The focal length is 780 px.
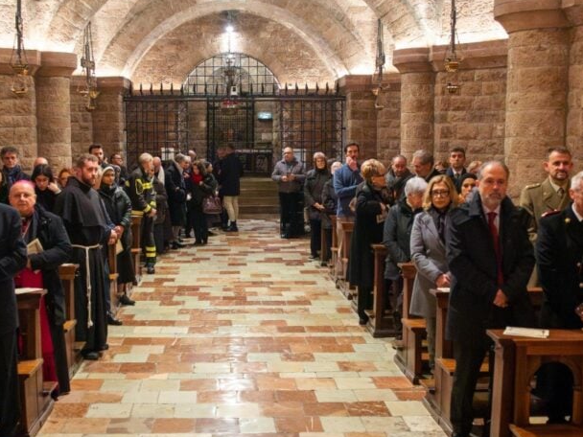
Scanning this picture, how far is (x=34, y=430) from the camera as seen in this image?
16.9 feet

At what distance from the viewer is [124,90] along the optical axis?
61.5ft

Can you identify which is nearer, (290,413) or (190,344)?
(290,413)

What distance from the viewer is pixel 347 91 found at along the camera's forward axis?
60.7 feet

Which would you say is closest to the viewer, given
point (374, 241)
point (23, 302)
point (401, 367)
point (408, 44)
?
point (23, 302)

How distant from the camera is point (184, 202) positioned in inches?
572

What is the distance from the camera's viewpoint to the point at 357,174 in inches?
432

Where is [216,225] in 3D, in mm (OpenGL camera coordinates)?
(-1758, -168, -18076)

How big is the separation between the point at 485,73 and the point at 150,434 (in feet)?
26.4

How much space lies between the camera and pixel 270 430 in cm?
536

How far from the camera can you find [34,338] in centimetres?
527

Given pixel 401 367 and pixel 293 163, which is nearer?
pixel 401 367

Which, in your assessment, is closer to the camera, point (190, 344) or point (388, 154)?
point (190, 344)

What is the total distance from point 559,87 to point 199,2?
1367 centimetres

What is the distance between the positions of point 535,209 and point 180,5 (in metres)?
14.3

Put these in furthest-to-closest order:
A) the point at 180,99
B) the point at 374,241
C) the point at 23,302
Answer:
the point at 180,99, the point at 374,241, the point at 23,302

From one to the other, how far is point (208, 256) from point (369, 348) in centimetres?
637

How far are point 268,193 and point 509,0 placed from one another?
47.3 feet

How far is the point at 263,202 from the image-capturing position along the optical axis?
21199 mm

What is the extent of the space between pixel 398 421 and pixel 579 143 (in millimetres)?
3263

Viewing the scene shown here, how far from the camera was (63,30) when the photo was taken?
12.5 meters

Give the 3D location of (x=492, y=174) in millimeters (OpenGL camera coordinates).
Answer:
(1218, 264, -4878)

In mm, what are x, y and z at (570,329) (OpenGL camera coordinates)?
(1684, -675, -4874)
